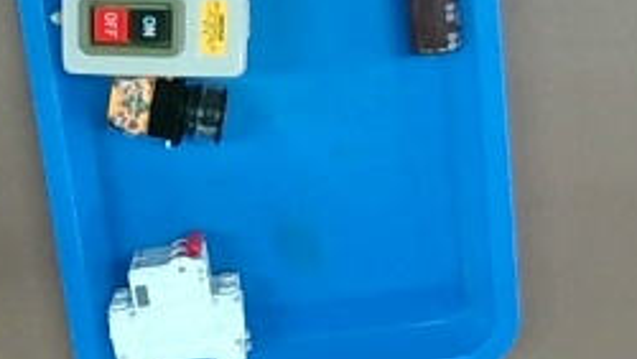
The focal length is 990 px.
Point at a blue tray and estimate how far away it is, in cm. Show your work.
Location: (350, 194)
Edges: (41, 139), (504, 82)
Span in pixels = √((504 - 41)² + (139 - 82)²) = 466 px
Physical span ≈ 26.3 cm
Depth = focal length × physical span / span in pixels = 990 × 26.3 / 466 = 55.9 cm
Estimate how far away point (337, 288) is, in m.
0.610
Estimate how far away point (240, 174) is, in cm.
59.6
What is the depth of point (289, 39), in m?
0.579
